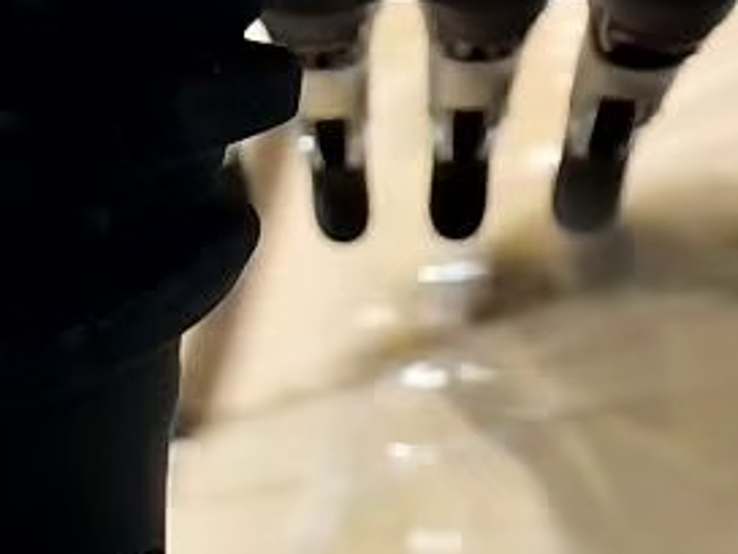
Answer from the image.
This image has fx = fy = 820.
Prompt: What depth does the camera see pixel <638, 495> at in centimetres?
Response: 14.0 cm

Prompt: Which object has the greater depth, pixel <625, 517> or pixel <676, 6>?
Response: pixel <625, 517>

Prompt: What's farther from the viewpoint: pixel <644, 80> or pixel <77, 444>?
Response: pixel <644, 80>

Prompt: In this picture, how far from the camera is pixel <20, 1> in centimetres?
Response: 5.0 cm

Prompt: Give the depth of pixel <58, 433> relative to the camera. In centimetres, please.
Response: 6.1 cm

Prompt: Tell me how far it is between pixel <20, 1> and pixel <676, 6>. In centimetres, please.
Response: 7.8 cm

